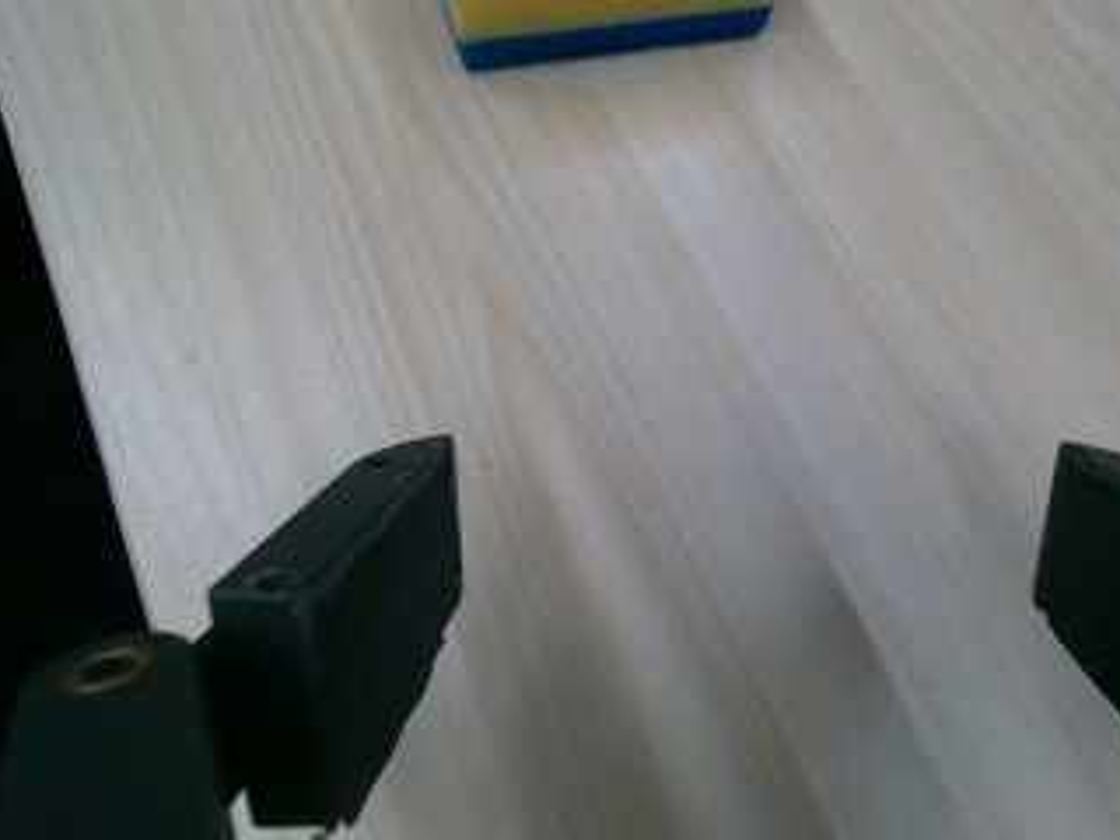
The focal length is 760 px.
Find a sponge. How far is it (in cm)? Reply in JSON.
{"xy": [519, 43], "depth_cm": 15.6}
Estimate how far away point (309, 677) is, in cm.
6.2
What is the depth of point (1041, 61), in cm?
18.4
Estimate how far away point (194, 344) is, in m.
0.132
